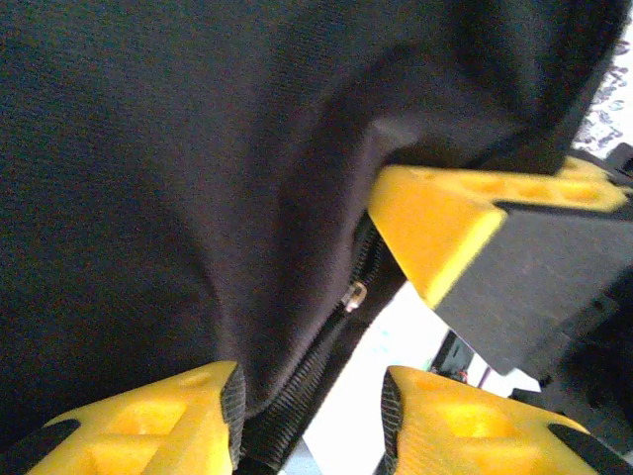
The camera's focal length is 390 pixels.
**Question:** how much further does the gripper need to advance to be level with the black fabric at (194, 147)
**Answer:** Around 24 millimetres forward.

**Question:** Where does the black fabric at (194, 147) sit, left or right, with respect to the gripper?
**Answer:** For the black fabric at (194, 147), it's left.

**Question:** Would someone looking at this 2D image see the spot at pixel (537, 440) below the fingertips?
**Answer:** Yes.

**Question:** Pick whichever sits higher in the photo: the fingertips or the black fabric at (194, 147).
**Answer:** In the photo, the black fabric at (194, 147) appears higher than the fingertips.

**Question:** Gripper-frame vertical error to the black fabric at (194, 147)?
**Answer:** Move 51 millimetres up.

